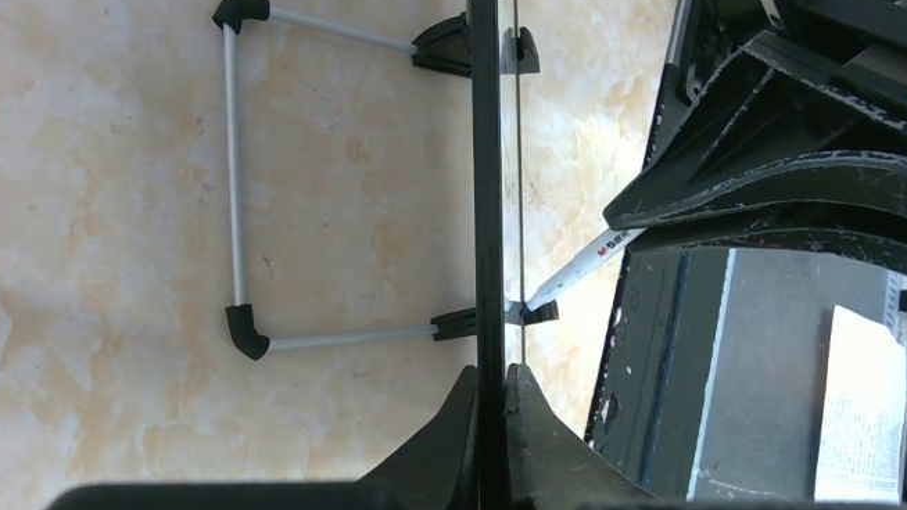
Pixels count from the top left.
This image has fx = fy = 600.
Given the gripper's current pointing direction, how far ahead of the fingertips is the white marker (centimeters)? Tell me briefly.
About 9.5 cm.
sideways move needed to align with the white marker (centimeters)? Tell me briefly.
Roughly 4.6 cm right.
